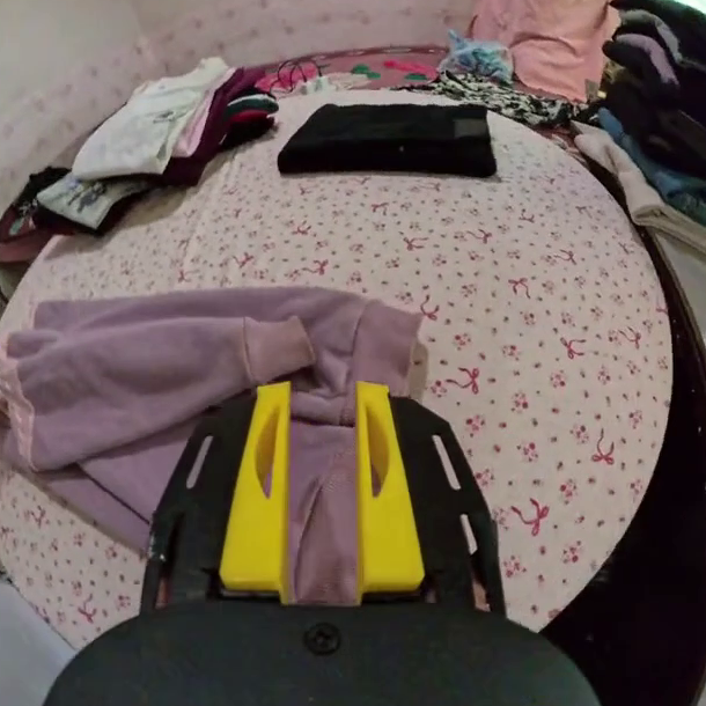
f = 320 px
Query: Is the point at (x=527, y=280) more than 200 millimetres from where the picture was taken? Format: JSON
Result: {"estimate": true}
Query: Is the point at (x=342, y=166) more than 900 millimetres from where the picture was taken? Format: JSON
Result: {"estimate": false}
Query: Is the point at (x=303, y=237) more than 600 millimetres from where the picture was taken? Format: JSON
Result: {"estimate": false}
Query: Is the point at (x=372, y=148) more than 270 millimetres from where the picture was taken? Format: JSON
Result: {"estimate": true}
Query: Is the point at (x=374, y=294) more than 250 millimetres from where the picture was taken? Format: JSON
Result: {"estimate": true}
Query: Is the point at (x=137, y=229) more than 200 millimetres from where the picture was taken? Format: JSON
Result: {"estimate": true}
